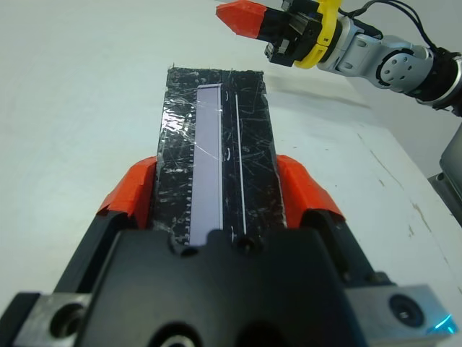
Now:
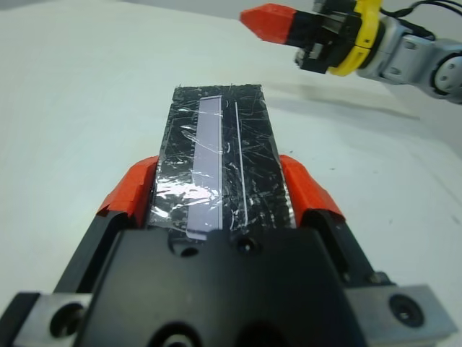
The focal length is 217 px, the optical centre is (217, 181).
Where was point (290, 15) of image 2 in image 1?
[262, 13]
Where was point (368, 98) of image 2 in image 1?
[327, 87]
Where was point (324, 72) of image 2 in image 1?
[290, 65]
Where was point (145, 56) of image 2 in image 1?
[118, 43]
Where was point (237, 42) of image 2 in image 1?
[208, 27]
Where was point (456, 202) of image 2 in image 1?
[393, 174]
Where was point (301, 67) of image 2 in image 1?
[270, 60]
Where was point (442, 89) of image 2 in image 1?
[385, 81]
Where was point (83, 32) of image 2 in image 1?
[45, 15]
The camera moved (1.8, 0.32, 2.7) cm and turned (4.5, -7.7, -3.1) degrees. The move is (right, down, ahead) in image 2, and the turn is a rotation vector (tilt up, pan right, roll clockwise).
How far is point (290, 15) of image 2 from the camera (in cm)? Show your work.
Match in image 1: (262, 13)
Lens distortion: small
Without the rotation = (262, 13) rotated by (-4.5, 7.7, 3.1) degrees = (299, 36)
Parallax in y = 36 - 15 = 21 px
Pixels from centre = 36 - 181 = -145 px
Depth = (focal length · move down - pixels from centre · move ahead) / parallax = (217 · 0.32 - (-145) · 2.7) / 21 = (69.44 - (-391.5)) / 21 = 460.94 / 21 = 21.9 cm
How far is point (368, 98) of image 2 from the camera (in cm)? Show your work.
Match in image 1: (327, 87)
Lens distortion: small
Without the rotation = (327, 87) rotated by (-4.5, 7.7, 3.1) degrees = (367, 107)
Parallax in y = 107 - 98 = 9 px, too small to triangulate
Depth ≈ 28.5 cm
